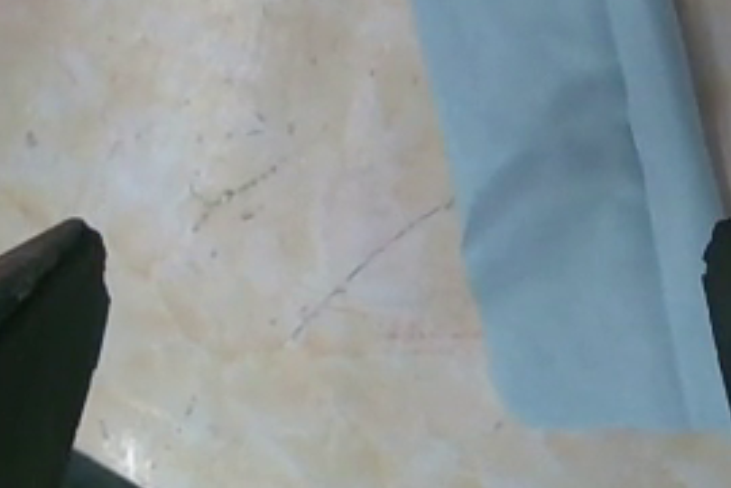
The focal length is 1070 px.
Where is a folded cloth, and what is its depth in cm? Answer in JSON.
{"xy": [578, 155], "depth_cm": 25.0}
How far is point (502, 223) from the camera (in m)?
0.259
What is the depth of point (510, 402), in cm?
26.5
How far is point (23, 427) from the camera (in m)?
0.116
